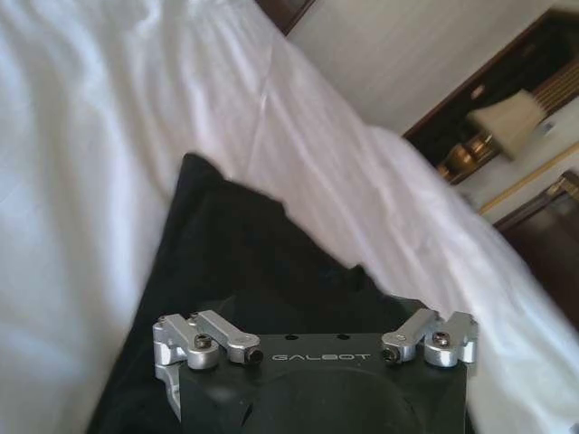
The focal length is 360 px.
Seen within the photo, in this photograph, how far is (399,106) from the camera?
138.71 inches

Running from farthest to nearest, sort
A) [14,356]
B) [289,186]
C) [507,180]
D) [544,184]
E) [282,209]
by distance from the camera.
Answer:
[507,180]
[544,184]
[289,186]
[282,209]
[14,356]

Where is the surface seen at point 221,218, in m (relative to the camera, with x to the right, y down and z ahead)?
(-0.063, -0.003, 0.322)

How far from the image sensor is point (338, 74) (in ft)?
10.945

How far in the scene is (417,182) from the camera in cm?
128.0

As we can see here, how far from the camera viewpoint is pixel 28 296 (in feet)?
0.566

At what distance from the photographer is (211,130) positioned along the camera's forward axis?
424 millimetres

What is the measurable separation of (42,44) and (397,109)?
11.873ft

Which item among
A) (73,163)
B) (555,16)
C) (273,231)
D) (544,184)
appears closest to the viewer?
(73,163)

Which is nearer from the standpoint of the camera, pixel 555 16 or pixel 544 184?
pixel 544 184

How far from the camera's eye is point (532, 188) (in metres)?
2.194

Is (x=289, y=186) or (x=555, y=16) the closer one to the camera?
(x=289, y=186)

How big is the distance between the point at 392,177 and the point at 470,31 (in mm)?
2953

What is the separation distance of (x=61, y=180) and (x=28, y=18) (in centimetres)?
18.1

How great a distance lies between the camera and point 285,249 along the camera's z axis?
1.209 ft

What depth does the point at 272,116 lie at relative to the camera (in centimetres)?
60.8

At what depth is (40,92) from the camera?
0.841 feet

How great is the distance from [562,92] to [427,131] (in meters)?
1.225

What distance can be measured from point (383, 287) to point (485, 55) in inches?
140.76

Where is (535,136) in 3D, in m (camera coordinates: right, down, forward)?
(1.658, -0.575, 2.398)

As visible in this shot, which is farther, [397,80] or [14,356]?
[397,80]

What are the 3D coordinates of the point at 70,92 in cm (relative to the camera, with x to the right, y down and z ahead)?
(-17.7, -10.4, 28.4)

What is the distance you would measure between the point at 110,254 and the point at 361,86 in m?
3.536
